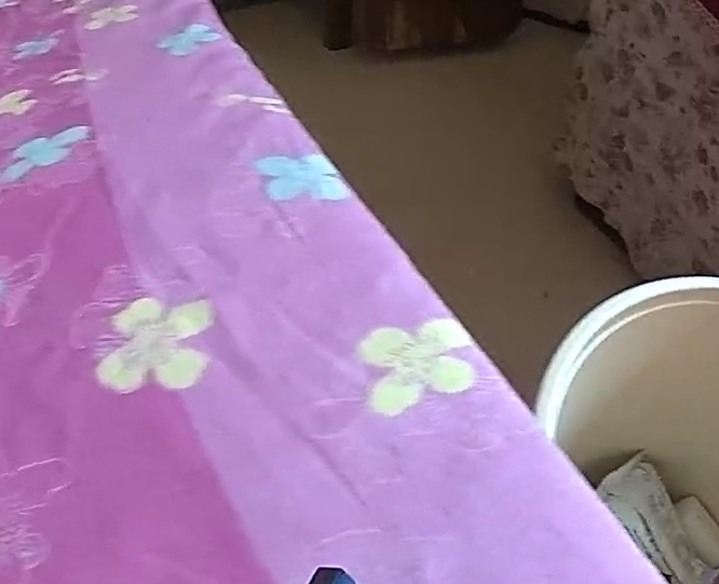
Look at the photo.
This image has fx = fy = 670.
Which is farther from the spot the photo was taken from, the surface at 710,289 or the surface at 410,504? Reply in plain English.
The surface at 710,289 sits farther back.
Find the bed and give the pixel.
23,340
